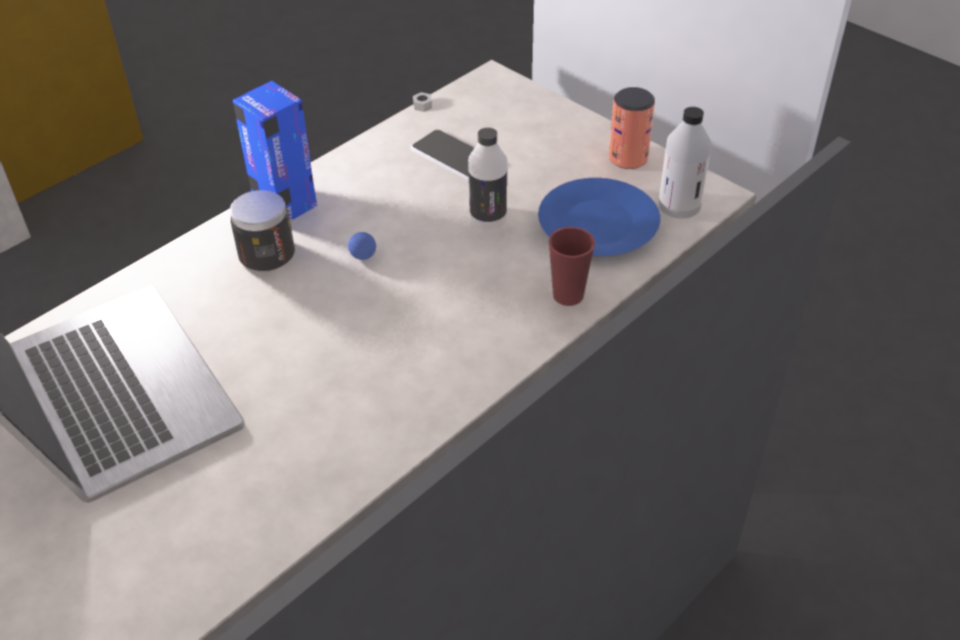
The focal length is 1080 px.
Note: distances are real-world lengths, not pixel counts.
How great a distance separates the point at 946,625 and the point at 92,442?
174.8cm

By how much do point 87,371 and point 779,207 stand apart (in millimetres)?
977

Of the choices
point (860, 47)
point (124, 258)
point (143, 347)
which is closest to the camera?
point (143, 347)

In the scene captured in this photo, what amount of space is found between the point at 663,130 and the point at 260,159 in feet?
2.542

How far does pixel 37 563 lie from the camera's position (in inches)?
50.33

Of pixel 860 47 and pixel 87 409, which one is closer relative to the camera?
pixel 87 409

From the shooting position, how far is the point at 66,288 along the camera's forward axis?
2982 millimetres

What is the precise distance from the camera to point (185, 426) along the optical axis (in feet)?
4.619

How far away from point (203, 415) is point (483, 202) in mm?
535

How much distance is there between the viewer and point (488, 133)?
63.17 inches

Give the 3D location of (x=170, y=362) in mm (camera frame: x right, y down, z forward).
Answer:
(-425, 58, 1488)

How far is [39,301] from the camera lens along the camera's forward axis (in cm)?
294.6

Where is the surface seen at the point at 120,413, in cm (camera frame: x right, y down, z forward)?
(-47.2, 12.3, 142.3)

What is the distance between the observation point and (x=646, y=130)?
1.752 meters

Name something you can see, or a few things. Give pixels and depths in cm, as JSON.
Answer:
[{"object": "cup", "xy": [570, 263], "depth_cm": 150.5}, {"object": "can", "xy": [631, 127], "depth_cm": 174.0}]

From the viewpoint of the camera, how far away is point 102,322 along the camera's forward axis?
1.544 metres

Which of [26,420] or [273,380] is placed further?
[273,380]

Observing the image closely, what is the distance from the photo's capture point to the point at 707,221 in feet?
5.596
